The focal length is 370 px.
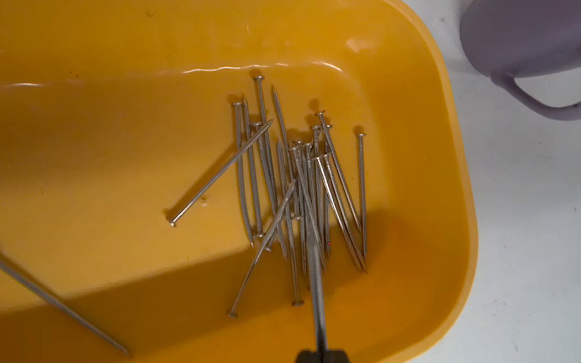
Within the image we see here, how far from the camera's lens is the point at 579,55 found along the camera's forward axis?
0.196m

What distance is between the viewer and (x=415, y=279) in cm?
20.0

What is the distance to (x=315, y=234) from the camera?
0.687 ft

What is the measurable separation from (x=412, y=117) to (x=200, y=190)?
0.122 m

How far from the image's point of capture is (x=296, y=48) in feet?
0.685

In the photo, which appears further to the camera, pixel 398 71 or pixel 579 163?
pixel 579 163

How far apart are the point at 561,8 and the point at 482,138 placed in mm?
101

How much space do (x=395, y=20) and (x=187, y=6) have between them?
0.320ft

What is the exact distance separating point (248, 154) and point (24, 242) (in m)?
0.107

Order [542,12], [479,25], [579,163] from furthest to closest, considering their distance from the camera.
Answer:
[579,163], [479,25], [542,12]

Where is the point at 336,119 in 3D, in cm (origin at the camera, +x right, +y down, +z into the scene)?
(3.0, -3.7, 22.9)

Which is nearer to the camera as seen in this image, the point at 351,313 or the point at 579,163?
the point at 351,313

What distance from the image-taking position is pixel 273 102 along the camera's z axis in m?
0.218

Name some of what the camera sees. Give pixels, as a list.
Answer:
- single nail (318, 284)

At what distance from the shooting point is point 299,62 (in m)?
0.221

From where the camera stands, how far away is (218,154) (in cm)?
20.8

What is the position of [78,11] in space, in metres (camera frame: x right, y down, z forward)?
(-0.078, -0.059, 0.144)

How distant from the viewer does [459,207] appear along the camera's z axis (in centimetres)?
18.0
